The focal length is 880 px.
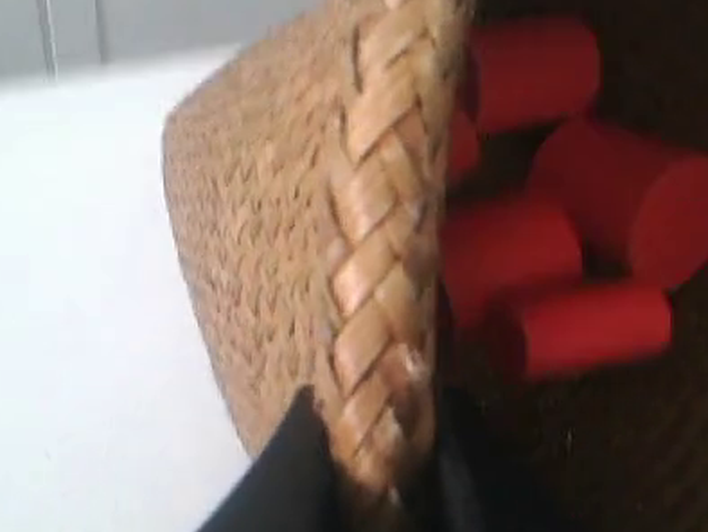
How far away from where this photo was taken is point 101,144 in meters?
0.579

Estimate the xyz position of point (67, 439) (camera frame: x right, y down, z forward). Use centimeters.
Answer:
(-13.6, 8.2, 43.0)

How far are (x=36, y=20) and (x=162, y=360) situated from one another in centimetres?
71.4

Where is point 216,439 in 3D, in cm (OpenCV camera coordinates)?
(-6.7, 8.5, 44.1)

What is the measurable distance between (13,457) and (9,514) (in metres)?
0.029

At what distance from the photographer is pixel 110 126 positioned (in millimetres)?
593

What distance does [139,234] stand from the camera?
0.529 m

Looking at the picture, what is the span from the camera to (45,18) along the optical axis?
1.037 m

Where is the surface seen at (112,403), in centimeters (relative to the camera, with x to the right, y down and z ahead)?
(-12.0, 6.8, 44.7)

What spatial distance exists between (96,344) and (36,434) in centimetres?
5.8

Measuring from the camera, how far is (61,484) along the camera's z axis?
41.5 cm

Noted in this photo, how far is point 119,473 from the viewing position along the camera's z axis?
1.384 ft

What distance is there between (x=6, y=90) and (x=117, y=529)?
1.101 feet

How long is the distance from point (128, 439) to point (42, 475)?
41 mm

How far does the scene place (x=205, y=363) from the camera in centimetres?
47.1

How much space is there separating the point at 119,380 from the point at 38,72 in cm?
75.2

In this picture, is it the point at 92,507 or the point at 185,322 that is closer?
the point at 92,507

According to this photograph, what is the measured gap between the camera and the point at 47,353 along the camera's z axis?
46.2cm

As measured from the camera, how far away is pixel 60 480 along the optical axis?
0.415 meters
